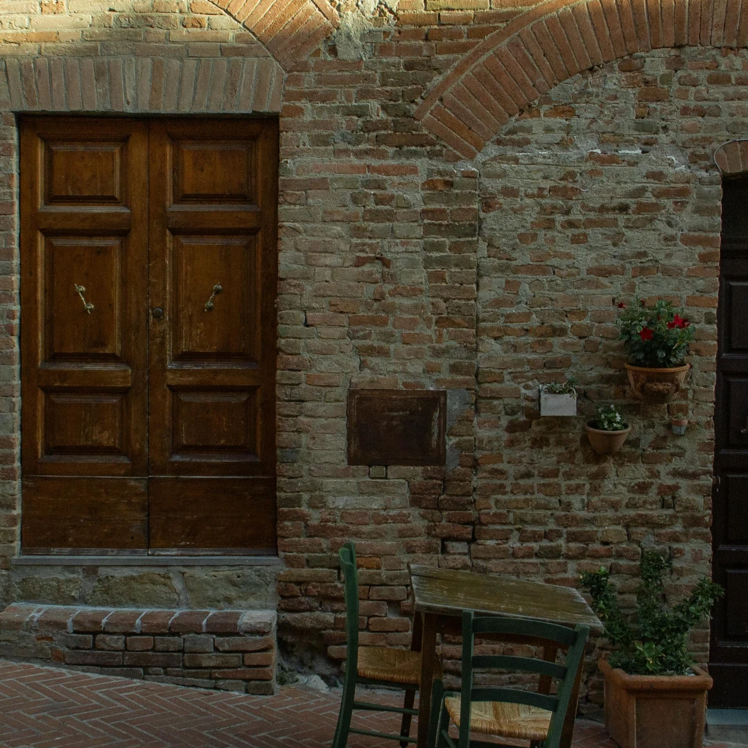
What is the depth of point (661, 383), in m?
5.96
